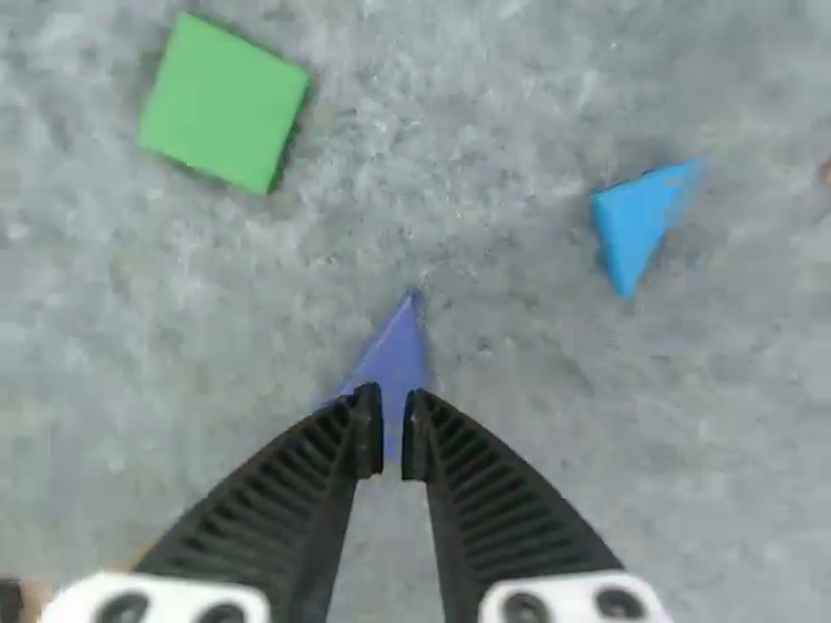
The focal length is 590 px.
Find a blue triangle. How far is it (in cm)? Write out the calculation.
Position in the image: (639, 221)
Edge pixels: (597, 191), (664, 230)
Apparent span = sqrt((664 - 597)^2 + (230 - 191)^2) = 78 px
Real span ≈ 2.5 cm
Depth = focal length * real span / apparent span = 590 * 2.5 / 78 = 18.9 cm
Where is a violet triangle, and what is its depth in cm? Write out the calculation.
Position in the image: (399, 348)
Edge pixels: (358, 360), (427, 384)
Apparent span = sqrt((427 - 358)^2 + (384 - 360)^2) = 73 px
Real span ≈ 2.4 cm
Depth = focal length * real span / apparent span = 590 * 2.4 / 73 = 19.4 cm
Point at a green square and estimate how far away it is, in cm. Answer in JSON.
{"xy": [223, 103], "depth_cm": 15.7}
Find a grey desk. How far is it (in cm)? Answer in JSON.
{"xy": [118, 338], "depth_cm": 17.3}
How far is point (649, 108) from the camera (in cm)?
18.9
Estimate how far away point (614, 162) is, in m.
0.191
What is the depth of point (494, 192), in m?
0.185
